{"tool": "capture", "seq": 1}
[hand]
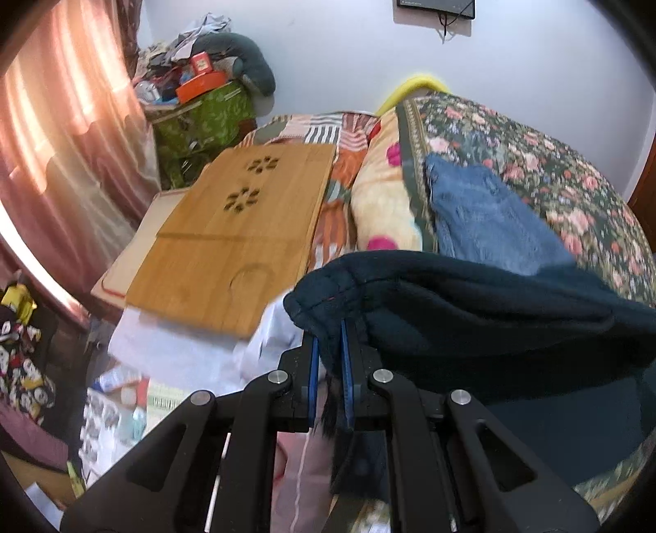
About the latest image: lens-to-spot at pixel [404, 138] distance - 20.1 inches.
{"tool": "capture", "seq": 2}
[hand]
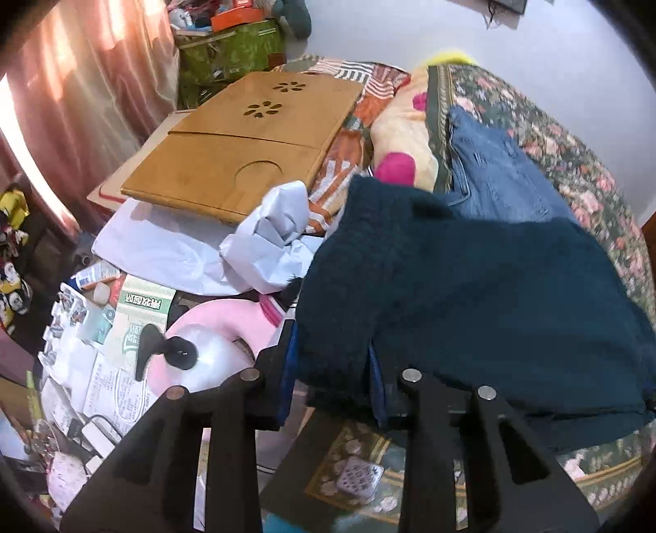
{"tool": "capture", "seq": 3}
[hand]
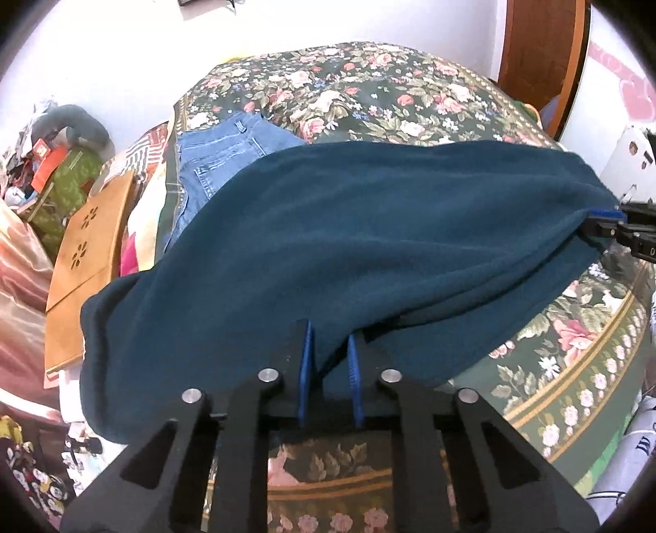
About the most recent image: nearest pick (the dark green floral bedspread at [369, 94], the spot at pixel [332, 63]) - The dark green floral bedspread at [369, 94].
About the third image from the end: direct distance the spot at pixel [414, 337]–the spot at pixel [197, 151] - 54.5 inches.
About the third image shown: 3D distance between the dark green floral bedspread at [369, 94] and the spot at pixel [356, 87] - 1.1 inches.
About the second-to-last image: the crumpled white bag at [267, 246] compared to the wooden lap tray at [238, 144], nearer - The crumpled white bag.
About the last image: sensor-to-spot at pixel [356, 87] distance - 13.1 inches.
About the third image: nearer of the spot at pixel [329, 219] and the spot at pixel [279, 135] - The spot at pixel [329, 219].
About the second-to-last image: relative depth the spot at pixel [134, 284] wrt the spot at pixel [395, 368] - 9.5 inches.
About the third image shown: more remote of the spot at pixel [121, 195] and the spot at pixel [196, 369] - The spot at pixel [121, 195].
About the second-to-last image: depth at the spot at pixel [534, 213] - 10.8 inches.
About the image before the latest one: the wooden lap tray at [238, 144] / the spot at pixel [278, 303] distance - 10.5 inches.
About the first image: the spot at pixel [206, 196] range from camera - 19.2 inches.
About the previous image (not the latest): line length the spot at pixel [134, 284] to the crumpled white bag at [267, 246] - 10.5 inches.
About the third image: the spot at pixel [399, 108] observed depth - 12.6 inches.
